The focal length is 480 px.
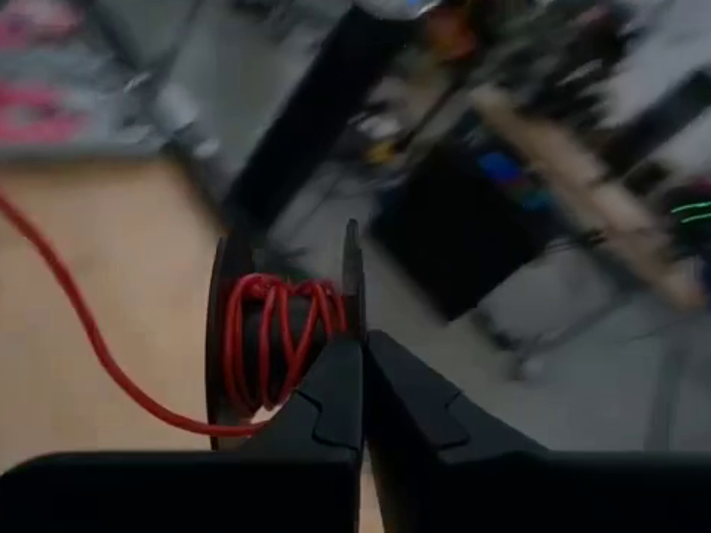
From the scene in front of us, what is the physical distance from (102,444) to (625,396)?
3172 mm

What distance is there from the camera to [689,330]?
163.52 inches

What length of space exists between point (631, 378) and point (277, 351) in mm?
3526

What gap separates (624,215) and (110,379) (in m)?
2.330

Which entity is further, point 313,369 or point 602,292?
point 602,292

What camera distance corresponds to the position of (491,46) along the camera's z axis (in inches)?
95.63

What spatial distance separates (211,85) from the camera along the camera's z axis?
90.76 inches

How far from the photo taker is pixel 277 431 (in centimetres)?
6.1

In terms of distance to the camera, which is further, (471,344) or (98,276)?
(471,344)

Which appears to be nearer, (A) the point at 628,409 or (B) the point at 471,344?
(B) the point at 471,344

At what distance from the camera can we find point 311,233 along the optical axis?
2.012 meters

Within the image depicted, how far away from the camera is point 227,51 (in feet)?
8.734

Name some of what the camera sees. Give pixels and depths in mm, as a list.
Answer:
- small black spool (279, 344): 118 mm

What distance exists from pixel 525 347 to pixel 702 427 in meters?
1.765

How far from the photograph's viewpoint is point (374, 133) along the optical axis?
2577 millimetres

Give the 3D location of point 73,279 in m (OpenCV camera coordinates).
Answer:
(-0.218, 0.010, 0.353)

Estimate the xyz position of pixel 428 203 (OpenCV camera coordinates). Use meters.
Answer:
(0.299, -0.262, 2.045)

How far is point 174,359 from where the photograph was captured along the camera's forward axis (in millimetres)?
365
